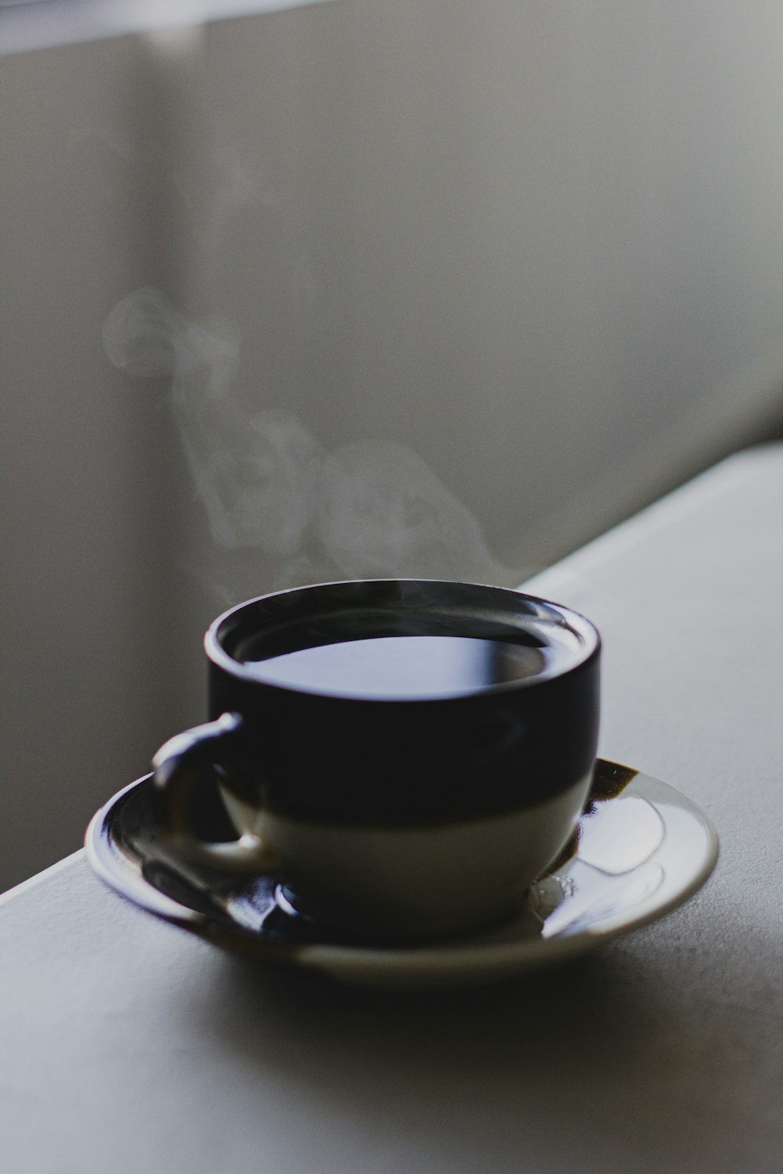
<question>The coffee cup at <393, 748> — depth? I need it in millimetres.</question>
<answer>approx. 406 millimetres</answer>
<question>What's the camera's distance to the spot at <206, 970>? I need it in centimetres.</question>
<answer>approx. 44.1 centimetres</answer>
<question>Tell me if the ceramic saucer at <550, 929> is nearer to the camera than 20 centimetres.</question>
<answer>no</answer>
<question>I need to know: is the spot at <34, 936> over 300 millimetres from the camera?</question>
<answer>yes</answer>
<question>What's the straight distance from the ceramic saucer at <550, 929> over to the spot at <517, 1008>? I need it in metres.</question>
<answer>approx. 0.020 metres</answer>
